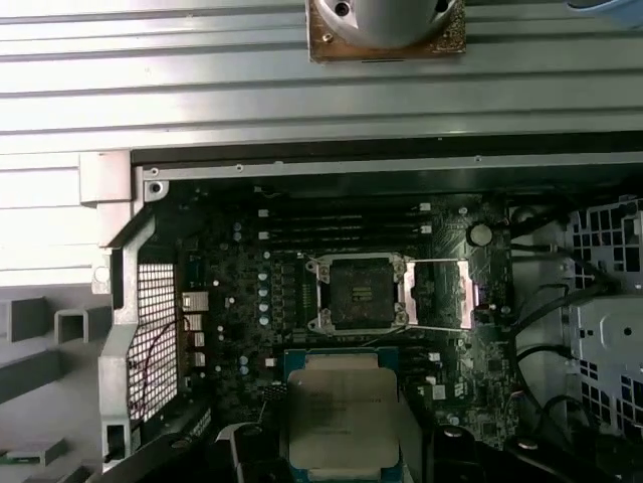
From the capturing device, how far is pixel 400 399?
148 millimetres

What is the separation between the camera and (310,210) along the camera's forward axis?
377mm

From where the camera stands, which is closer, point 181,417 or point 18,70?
point 181,417

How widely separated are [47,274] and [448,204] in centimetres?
40.4

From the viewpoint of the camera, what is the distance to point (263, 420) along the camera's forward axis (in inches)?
4.89

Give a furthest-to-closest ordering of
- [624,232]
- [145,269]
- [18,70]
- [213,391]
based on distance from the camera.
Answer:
1. [18,70]
2. [213,391]
3. [624,232]
4. [145,269]

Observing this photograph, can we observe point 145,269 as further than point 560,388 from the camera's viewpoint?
No

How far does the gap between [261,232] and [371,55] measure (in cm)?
21.0

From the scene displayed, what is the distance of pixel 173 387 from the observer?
0.33m

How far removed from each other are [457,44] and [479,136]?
0.726 feet

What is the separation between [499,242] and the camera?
376mm

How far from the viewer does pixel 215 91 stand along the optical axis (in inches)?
16.02

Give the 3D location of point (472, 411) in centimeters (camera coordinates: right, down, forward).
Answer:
(14.3, 15.5, 37.0)

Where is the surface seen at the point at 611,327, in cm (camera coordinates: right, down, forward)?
(21.5, 6.0, 29.1)

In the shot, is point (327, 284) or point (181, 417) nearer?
point (181, 417)

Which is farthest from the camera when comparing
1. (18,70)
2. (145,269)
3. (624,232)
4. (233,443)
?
(18,70)

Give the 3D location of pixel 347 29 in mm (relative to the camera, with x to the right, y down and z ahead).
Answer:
(27, -208, 382)

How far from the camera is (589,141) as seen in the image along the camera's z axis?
8.96 inches

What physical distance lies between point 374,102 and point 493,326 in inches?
9.80

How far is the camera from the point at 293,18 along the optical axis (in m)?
0.41

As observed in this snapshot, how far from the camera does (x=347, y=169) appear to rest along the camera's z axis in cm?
23.0

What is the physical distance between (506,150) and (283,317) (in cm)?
23.4

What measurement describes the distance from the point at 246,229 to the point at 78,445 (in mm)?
269
